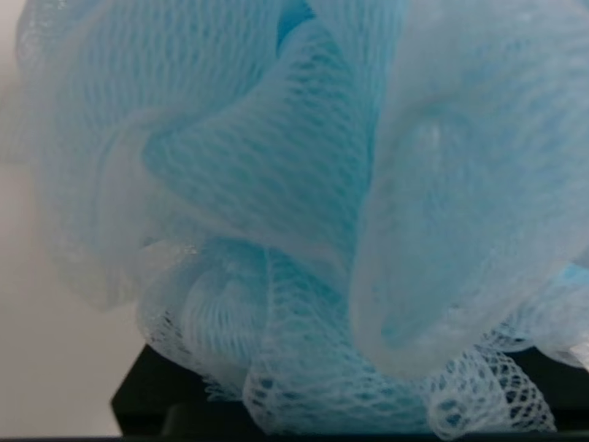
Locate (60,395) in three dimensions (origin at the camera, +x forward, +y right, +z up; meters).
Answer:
(0.181, -0.107, -0.080)

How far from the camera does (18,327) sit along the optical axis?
17.0cm

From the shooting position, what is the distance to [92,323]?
168mm

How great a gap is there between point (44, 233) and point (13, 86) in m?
0.055

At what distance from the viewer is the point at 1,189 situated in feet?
0.493

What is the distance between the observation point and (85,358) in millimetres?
173

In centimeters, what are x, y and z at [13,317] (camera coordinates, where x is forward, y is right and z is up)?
(16.9, -12.0, -4.1)

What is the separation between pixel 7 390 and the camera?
182 millimetres

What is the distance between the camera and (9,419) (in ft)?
0.616

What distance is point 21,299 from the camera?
0.544 ft

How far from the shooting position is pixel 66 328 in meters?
0.169

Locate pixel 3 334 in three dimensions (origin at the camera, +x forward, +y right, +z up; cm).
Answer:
(17.2, -12.7, -4.9)

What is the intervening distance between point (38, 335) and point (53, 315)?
14 millimetres

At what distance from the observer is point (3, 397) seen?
0.184 m
